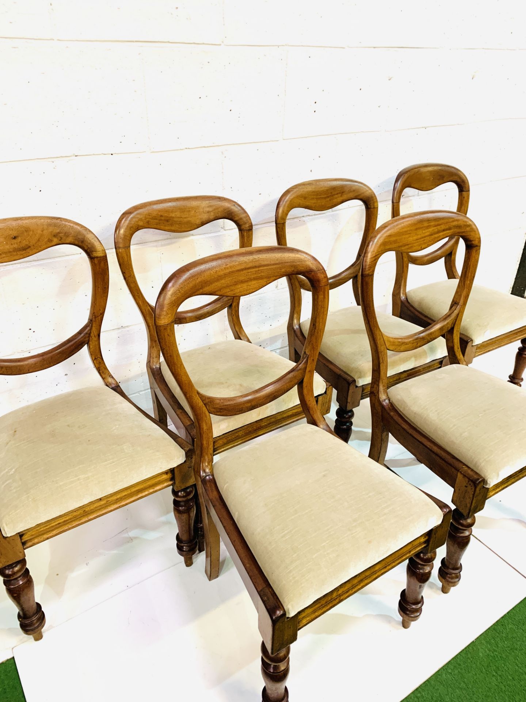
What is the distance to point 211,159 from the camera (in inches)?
60.4

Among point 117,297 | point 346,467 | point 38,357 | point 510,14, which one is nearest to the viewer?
point 346,467

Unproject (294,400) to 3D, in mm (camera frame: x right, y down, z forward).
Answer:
(90, 140, 1400)

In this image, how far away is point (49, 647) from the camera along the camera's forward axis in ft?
4.11

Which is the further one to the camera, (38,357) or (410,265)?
(410,265)

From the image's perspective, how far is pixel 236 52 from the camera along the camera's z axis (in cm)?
143

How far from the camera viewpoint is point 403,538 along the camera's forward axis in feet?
3.31

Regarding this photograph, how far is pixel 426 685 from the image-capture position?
1.19 meters

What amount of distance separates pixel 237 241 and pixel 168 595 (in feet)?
3.67

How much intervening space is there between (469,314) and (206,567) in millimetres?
1244

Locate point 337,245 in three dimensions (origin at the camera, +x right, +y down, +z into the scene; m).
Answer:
(0.29, -0.42, 1.96)

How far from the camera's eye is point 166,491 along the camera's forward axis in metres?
1.74

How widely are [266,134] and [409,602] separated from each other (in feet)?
4.66

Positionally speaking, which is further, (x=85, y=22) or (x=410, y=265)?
(x=410, y=265)

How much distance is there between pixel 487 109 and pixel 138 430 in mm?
1974

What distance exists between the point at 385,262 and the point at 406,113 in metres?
0.58

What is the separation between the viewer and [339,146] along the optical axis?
177 centimetres

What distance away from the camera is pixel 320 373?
1.68 meters

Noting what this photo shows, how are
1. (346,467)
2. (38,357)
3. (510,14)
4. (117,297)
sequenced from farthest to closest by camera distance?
(510,14) > (117,297) > (38,357) > (346,467)

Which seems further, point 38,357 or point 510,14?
point 510,14

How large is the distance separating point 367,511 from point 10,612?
102 centimetres

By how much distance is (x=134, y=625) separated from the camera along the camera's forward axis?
131 cm

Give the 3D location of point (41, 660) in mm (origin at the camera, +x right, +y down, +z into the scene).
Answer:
(-546, 764, 1225)
